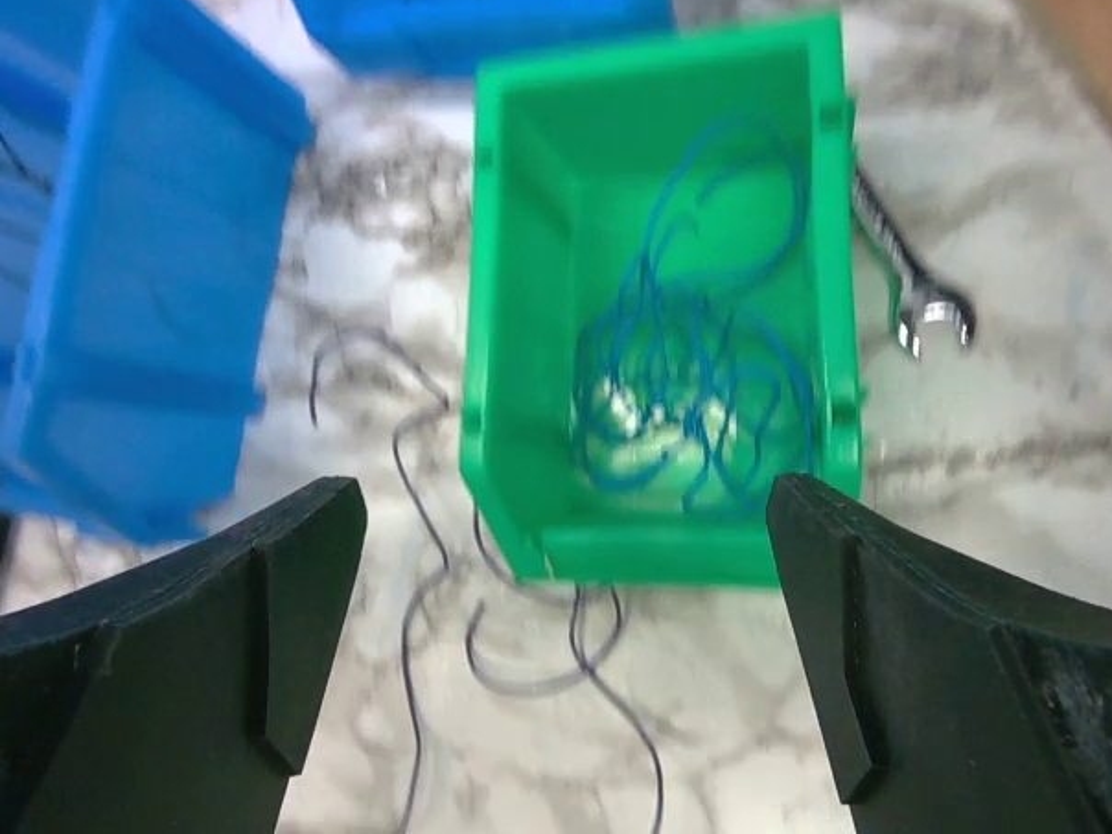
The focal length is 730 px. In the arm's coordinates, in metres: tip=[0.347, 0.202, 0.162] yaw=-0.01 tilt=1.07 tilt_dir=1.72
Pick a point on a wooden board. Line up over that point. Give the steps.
Wooden board: pixel (1101, 4)
Going straight down, the gripper lands at: (681, 506)
Offset right in the image ≈ 0.161 m
Offset up in the image ≈ 0.176 m
Image right, in the arm's axes = (cos(yaw), sin(yaw)) = (cos(-0.01), sin(-0.01)) = (1.000, -0.010)
Image up, in the arm's axes = (-sin(yaw), cos(yaw)) = (0.010, 1.000)
Move = offset right × image right + offset up × image up = 0.161 × (1.000, -0.010) + 0.176 × (0.010, 1.000) = (0.163, 0.174) m
New position = tip + move = (0.347, 0.202) + (0.163, 0.174) = (0.510, 0.376) m
Distance to move = √(0.163² + 0.174²) = 0.238 m
Lined up to begin with (within 0.02 m)? 0.238 ≥ 0.02, so no
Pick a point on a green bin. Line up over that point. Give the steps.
Green bin: pixel (582, 133)
Going straight down, the gripper lands at: (681, 506)
Offset right in the image ≈ -0.025 m
Offset up in the image ≈ 0.138 m
Image right, in the arm's axes = (cos(yaw), sin(yaw)) = (cos(-0.01), sin(-0.01)) = (1.000, -0.010)
Image up, in the arm's axes = (-sin(yaw), cos(yaw)) = (0.010, 1.000)
Move = offset right × image right + offset up × image up = -0.025 × (1.000, -0.010) + 0.138 × (0.010, 1.000) = (-0.024, 0.138) m
New position = tip + move = (0.347, 0.202) + (-0.024, 0.138) = (0.323, 0.340) m
Distance to move = √((-0.024)² + 0.138²) = 0.140 m
Lined up to begin with (within 0.02 m)? 0.140 ≥ 0.02, so no
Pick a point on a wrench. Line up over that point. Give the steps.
Wrench: pixel (923, 299)
Going straight down, the gripper lands at: (681, 506)
Offset right in the image ≈ 0.094 m
Offset up in the image ≈ 0.075 m
Image right, in the arm's axes = (cos(yaw), sin(yaw)) = (cos(-0.01), sin(-0.01)) = (1.000, -0.010)
Image up, in the arm's axes = (-sin(yaw), cos(yaw)) = (0.010, 1.000)
Move = offset right × image right + offset up × image up = 0.094 × (1.000, -0.010) + 0.075 × (0.010, 1.000) = (0.095, 0.074) m
New position = tip + move = (0.347, 0.202) + (0.095, 0.074) = (0.442, 0.276) m
Distance to move = √(0.095² + 0.074²) = 0.120 m
Lined up to begin with (within 0.02 m)? 0.120 ≥ 0.02, so no
